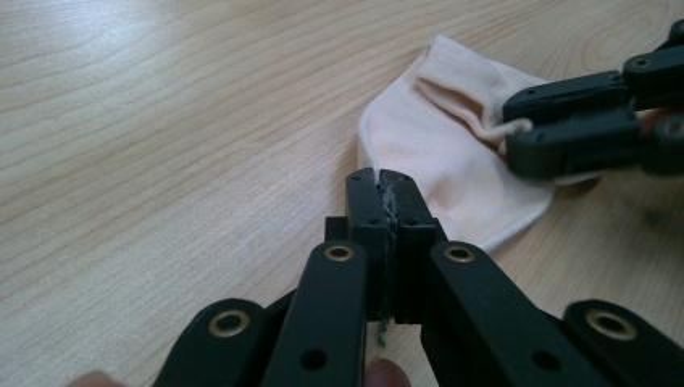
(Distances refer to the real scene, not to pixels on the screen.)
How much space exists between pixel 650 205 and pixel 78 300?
0.224 metres

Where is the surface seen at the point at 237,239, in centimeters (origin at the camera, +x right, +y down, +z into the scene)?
(-3.2, 1.4, 10.6)

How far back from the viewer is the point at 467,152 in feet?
0.407

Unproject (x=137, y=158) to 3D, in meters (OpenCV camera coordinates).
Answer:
(-0.065, -0.011, 0.110)

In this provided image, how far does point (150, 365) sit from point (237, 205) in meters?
0.048

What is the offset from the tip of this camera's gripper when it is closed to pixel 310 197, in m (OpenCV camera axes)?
(-0.020, -0.006, 0.005)

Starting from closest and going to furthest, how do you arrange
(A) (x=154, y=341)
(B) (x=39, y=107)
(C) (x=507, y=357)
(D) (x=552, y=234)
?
(C) (x=507, y=357), (A) (x=154, y=341), (B) (x=39, y=107), (D) (x=552, y=234)

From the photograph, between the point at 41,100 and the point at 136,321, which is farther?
the point at 41,100

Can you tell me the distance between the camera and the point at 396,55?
0.167 metres

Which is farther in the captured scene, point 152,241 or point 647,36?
point 647,36

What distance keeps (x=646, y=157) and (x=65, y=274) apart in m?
0.178

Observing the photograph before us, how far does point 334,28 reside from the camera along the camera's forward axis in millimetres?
165

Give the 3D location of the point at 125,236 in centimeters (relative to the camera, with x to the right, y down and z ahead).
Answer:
(-6.1, 1.2, 9.8)

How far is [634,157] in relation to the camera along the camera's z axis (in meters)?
0.117

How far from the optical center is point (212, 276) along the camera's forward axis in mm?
99

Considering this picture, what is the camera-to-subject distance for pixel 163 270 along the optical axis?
0.317 feet

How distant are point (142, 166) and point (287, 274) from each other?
5.7cm

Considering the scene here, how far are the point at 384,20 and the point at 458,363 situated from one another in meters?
0.168

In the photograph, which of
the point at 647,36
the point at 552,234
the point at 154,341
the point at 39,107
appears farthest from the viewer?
the point at 647,36

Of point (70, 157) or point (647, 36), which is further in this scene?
point (647, 36)

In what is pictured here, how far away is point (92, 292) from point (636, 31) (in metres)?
0.349

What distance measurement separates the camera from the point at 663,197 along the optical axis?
0.166 metres

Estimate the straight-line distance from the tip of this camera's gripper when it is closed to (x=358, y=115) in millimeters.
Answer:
49

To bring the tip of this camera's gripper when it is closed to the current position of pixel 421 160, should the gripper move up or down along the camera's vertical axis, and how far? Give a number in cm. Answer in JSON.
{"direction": "up", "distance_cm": 1.8}

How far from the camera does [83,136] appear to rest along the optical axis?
0.358 ft

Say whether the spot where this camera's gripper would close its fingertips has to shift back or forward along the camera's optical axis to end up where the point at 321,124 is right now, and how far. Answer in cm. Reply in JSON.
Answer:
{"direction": "forward", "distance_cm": 2.2}

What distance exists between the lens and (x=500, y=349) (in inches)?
1.79
